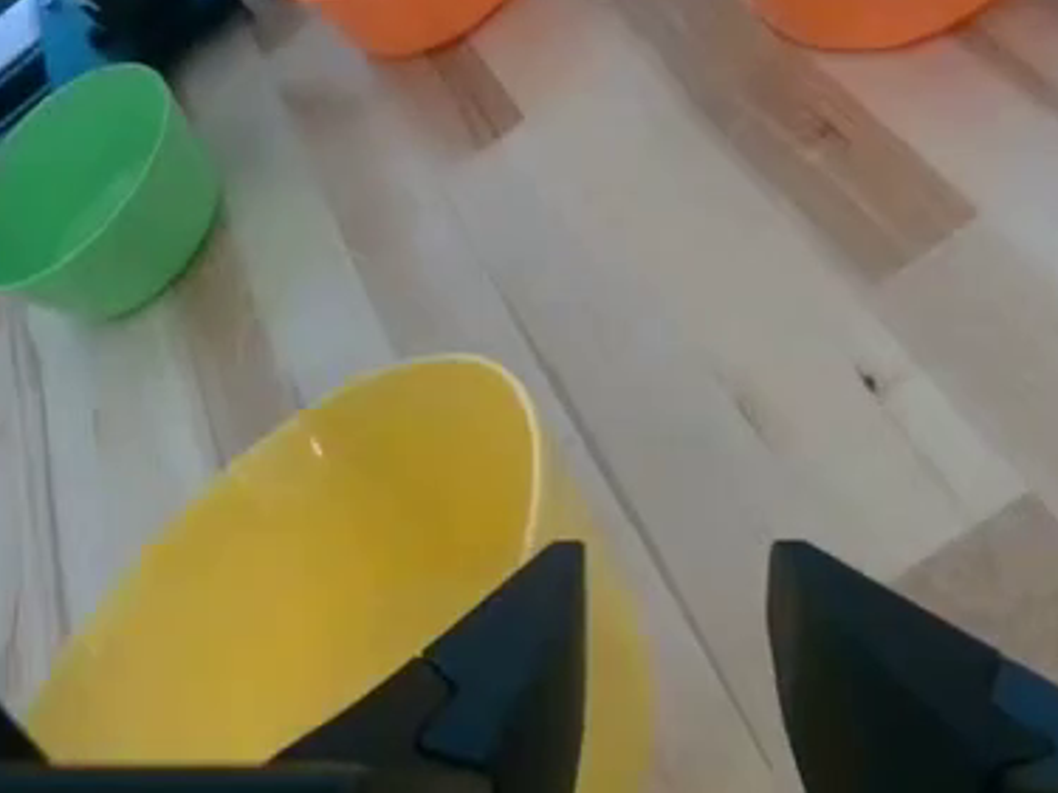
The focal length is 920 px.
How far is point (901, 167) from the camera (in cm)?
28.0
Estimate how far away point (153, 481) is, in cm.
35.1
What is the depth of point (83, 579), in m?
0.342
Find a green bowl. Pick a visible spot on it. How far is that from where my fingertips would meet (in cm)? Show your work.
Where the fingertips would meet: pixel (683, 589), depth ≈ 11.0 cm
Green bowl: pixel (105, 176), depth ≈ 43.8 cm
Forward = object depth - fingertip depth = 43.8 - 11.0 = 32.8 cm
Right of the fingertips ≈ -24.8 cm
Down from the fingertips ≈ -14.2 cm
Straight-line distance = √(forward² + right² + down²) = √(32.8² + (-24.8)² + (-14.2)²) = 43.5 cm
